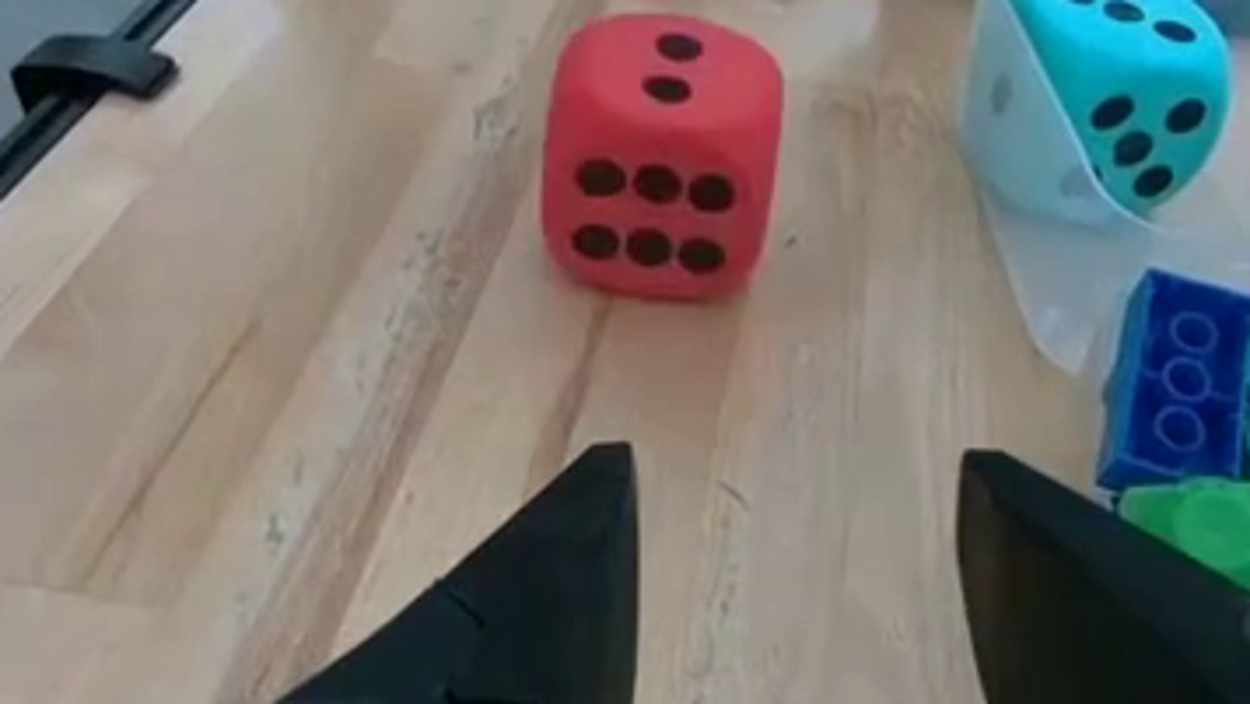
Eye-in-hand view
teleop here, will the red block located at <663, 148> fit between the pads at 2 inches open? -> no
Which has the larger distance to the camera, the small green block located at <1206, 516> or the red block located at <663, 148>? -> the red block
